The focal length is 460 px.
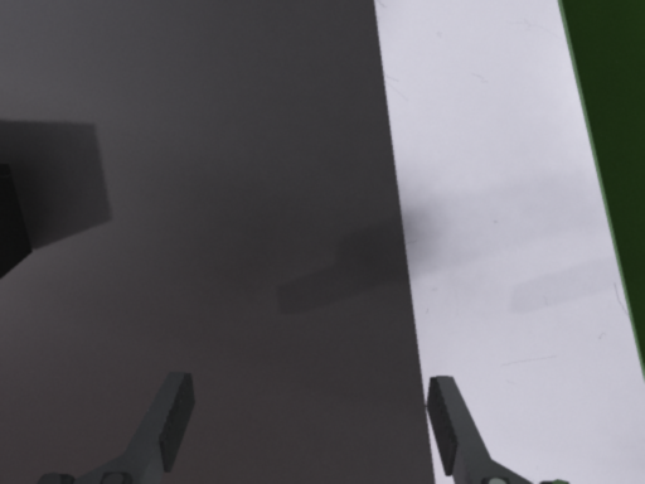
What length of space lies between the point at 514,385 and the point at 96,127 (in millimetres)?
190

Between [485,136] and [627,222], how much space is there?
913 millimetres

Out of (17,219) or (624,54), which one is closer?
(17,219)

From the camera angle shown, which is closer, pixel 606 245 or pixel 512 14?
pixel 512 14

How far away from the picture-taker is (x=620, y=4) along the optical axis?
631mm

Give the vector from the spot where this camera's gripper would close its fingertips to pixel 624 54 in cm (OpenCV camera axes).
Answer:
(44.4, -32.1, 52.0)

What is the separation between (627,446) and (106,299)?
242mm

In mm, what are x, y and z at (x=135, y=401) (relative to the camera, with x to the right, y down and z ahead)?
(-81, 69, 199)

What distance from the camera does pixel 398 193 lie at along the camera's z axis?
15.8 cm

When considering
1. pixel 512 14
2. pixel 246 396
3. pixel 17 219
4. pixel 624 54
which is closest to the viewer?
pixel 512 14

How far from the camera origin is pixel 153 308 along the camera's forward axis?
177 mm

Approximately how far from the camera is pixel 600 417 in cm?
20.8

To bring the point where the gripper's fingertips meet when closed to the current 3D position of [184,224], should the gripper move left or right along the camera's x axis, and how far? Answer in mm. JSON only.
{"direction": "left", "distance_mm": 45}

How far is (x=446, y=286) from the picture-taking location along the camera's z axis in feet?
0.576

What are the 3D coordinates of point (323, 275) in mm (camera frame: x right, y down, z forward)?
(0, 12, 172)

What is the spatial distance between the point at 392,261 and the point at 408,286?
1.3 centimetres

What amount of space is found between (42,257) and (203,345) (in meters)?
0.067

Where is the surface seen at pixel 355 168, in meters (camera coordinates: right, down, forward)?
(0.011, -0.025, 0.153)

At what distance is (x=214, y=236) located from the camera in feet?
0.538

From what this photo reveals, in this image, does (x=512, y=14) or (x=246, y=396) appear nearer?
(x=512, y=14)

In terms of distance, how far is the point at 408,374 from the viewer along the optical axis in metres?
0.194

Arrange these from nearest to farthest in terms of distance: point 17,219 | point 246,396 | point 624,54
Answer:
point 17,219
point 246,396
point 624,54

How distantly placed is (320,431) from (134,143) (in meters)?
0.145

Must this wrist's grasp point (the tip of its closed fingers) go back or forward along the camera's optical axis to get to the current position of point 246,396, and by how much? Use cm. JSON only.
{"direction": "forward", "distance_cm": 4.7}

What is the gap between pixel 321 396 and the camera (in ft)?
0.654

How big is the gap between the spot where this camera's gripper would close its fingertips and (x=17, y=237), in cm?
11.1

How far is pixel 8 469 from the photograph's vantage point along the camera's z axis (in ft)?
0.713
